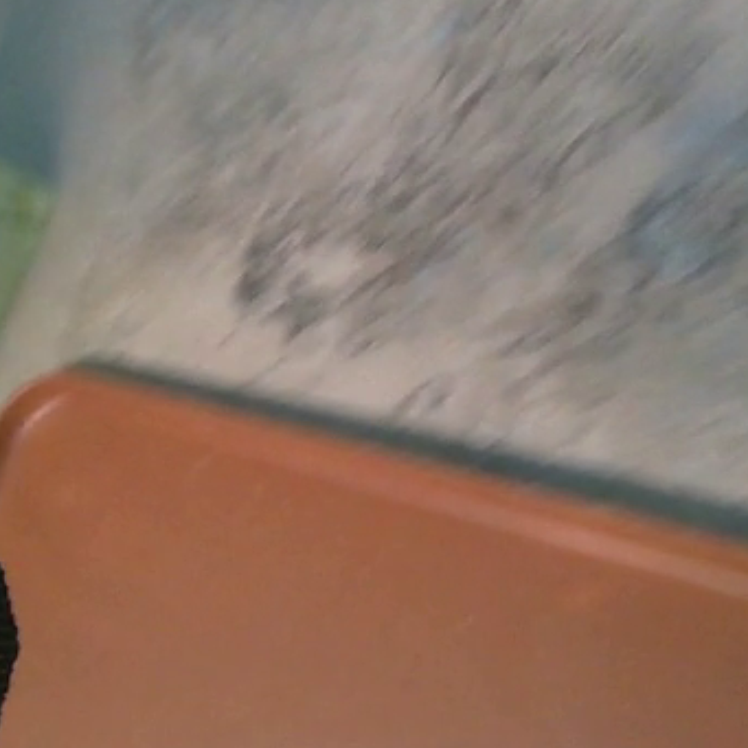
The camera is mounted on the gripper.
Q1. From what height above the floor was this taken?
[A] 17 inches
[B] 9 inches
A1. B

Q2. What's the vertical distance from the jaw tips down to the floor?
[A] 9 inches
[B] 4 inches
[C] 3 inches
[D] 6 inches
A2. D

